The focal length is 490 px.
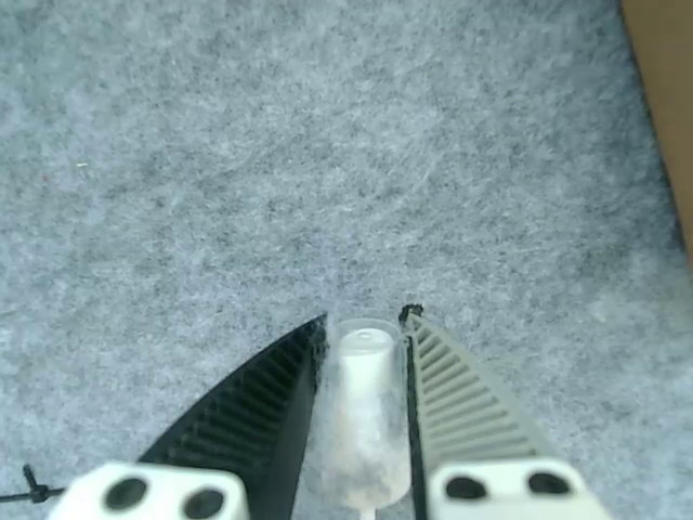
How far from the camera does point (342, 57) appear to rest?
12.2cm

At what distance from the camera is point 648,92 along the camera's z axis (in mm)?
114

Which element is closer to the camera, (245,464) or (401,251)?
(245,464)

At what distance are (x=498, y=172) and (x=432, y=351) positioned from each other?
49 mm

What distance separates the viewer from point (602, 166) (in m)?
0.123

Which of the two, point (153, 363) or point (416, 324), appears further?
point (153, 363)

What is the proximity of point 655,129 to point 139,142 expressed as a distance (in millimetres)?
130

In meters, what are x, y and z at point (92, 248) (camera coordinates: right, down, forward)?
(-0.073, -0.003, 0.143)

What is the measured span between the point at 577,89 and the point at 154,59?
10.6cm

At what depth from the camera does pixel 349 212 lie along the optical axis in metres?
0.133

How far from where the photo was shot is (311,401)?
0.121 metres

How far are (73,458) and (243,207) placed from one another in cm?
11.0

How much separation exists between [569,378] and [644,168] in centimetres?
6.1

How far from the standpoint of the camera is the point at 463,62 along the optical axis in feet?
0.392

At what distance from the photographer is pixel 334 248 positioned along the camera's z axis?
0.446 ft

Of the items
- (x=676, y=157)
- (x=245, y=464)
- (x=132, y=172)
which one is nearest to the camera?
(x=245, y=464)

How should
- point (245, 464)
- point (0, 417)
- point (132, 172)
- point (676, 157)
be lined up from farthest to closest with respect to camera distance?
point (0, 417) > point (132, 172) > point (676, 157) > point (245, 464)

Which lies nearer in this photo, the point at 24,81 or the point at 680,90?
the point at 680,90

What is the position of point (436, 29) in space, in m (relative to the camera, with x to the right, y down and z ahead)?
(0.022, -0.055, 0.118)

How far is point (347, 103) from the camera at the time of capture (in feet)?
0.408

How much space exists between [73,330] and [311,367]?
8.2 centimetres

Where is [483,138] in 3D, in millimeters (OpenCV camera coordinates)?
(35, -30, 124)

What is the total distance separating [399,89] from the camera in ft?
0.402
